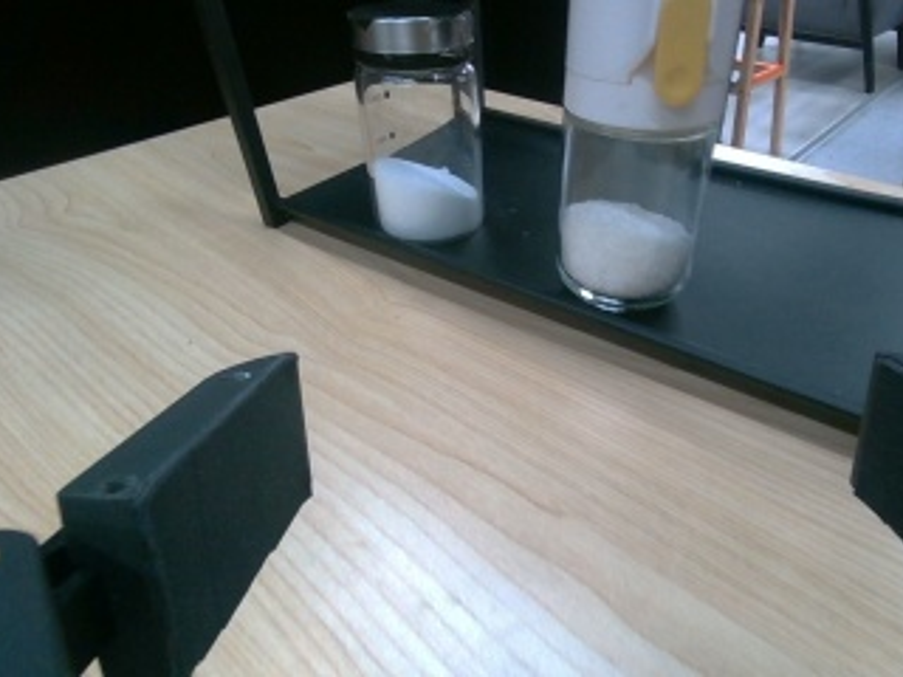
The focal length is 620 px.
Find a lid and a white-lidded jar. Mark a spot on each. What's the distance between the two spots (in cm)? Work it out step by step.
Lid: pixel (399, 29), depth: about 25.8 cm
White-lidded jar: pixel (647, 46), depth: about 19.3 cm
Gap across the image: about 10.0 cm
Depth gap = 25.8 - 19.3 = 6.5 cm
Total distance = sqrt(gap across the image^2 + depth gap^2) = sqrt(10.0^2 + 6.5^2) = 11.9 cm
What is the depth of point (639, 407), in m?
0.237
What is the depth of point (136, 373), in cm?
25.8
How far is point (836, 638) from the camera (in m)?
0.165
